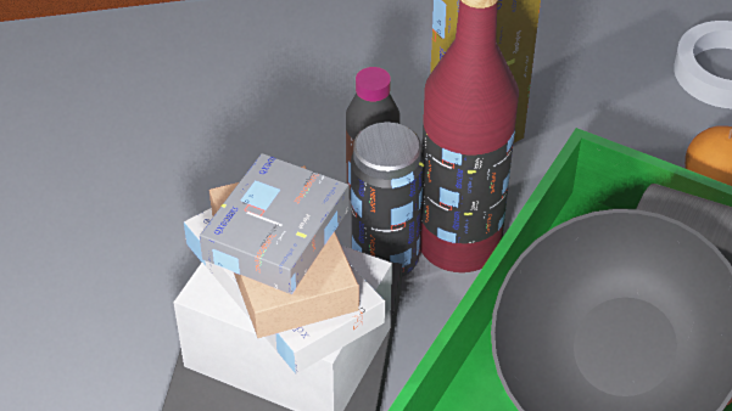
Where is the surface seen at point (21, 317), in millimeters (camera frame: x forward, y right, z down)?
(1183, -298, 98)

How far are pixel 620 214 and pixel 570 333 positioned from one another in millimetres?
104

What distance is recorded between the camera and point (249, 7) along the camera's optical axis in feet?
4.802

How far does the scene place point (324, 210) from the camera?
0.984 metres

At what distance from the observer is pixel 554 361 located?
3.545ft

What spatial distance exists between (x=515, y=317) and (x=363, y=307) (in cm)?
14.2

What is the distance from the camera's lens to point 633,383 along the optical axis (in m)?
1.061

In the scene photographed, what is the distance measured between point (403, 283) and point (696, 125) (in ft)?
1.153

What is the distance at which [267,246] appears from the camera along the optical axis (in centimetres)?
96.2

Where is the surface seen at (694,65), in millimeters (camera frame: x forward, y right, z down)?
(1367, 328, -140)

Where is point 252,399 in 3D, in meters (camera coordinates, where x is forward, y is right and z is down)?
(1.082, -0.089, 0.153)

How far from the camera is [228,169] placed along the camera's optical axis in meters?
1.303

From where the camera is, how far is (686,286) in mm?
1066

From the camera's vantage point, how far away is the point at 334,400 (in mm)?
1039

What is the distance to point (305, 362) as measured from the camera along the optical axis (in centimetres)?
99.2
